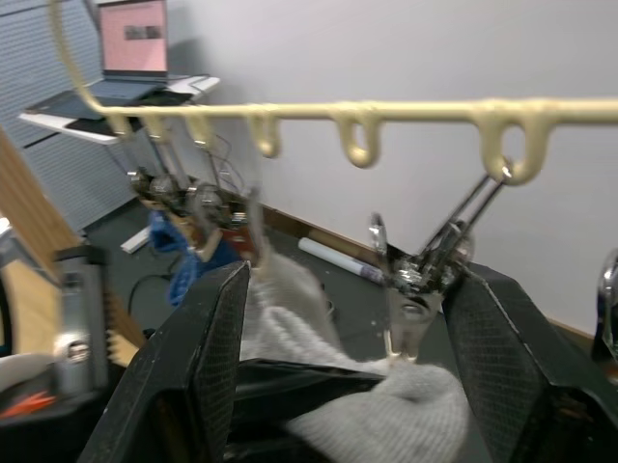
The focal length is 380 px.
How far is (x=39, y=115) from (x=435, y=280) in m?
1.218

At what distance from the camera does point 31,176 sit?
44.1 cm

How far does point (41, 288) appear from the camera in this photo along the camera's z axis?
473 millimetres

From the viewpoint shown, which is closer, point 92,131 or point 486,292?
point 486,292

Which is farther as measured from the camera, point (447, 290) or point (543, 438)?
point (447, 290)

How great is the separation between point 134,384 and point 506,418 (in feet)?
0.211

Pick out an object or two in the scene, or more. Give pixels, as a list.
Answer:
- hanger [386,110]
- silver clip [415,280]

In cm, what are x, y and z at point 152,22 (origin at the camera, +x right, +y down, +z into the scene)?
(-42.1, -55.1, 99.1)

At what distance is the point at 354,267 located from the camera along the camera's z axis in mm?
1035

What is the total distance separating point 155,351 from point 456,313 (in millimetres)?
67

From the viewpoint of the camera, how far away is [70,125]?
0.946 meters

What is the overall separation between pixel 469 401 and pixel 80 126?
43.27 inches

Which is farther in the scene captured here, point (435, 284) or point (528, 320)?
point (435, 284)

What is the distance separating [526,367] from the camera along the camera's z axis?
62 millimetres

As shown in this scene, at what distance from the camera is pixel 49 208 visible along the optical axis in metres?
0.460

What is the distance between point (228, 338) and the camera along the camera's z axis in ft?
0.254

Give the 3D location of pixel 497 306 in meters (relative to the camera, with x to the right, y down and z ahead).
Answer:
(0.036, 0.015, 0.073)

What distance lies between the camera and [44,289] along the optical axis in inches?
18.49
